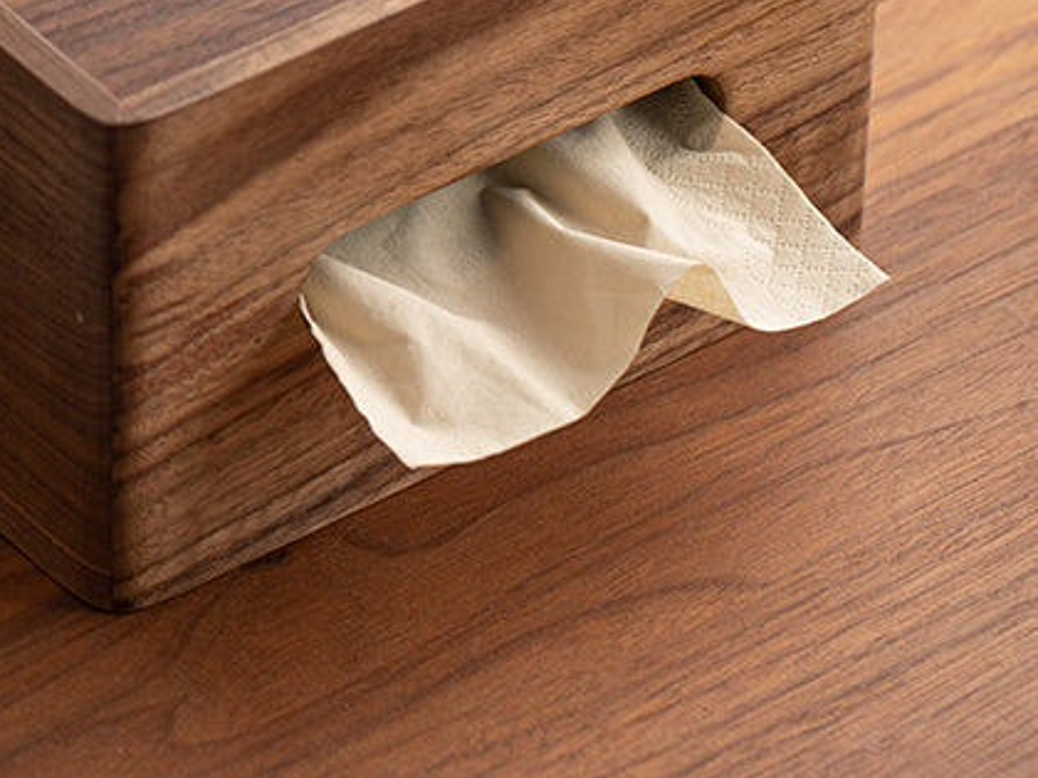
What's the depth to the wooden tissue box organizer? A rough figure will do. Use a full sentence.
In this image, the depth of the wooden tissue box organizer is roughly 87 centimeters.
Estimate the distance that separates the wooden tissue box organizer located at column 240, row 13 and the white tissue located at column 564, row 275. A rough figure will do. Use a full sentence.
The wooden tissue box organizer located at column 240, row 13 and the white tissue located at column 564, row 275 are 9 centimeters apart.
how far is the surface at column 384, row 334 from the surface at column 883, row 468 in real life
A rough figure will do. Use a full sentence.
The estimated distance from the surface at column 384, row 334 to the surface at column 883, row 468 is 13 centimeters.
